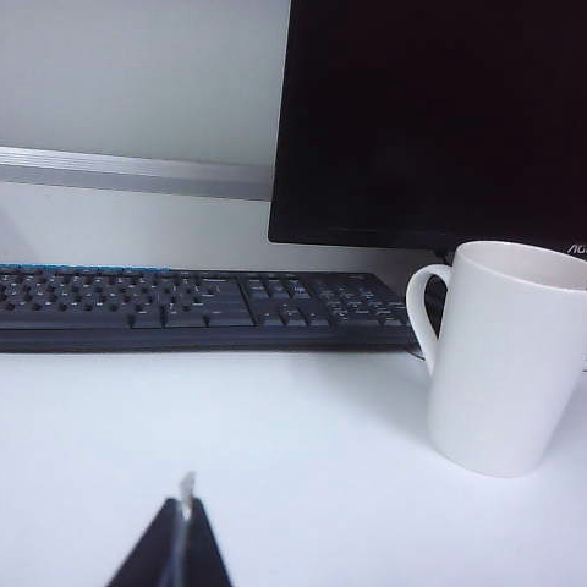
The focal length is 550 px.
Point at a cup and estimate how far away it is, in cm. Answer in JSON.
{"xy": [505, 362], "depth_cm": 30.2}
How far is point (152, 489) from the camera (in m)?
0.292
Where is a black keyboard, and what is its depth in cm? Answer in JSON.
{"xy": [133, 305], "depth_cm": 44.5}
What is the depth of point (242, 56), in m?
0.580
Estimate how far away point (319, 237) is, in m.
0.457
